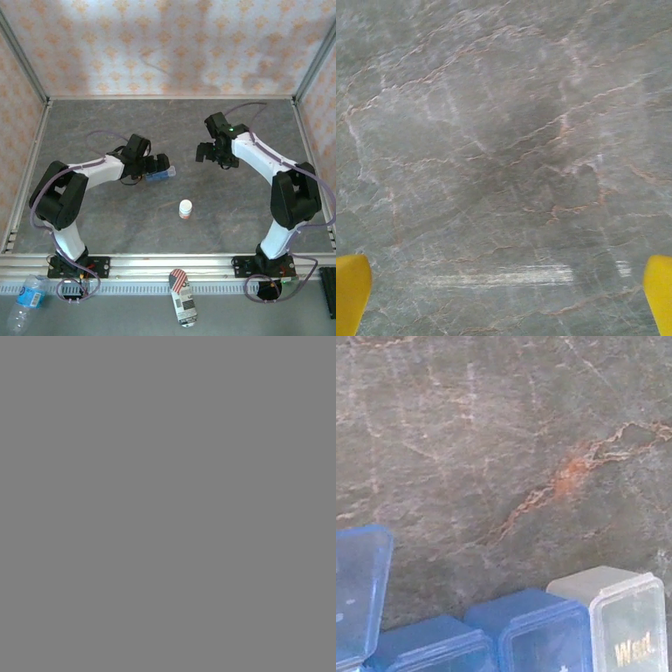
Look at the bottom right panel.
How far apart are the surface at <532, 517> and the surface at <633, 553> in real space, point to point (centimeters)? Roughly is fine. approx. 5 cm
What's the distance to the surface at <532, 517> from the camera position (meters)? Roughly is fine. approx. 0.14 m
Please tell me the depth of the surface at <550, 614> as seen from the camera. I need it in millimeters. approx. 119 mm
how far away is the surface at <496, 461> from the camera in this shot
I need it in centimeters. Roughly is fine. approx. 13 cm
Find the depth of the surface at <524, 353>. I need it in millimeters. approx. 135 mm
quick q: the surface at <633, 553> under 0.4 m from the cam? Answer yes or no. yes
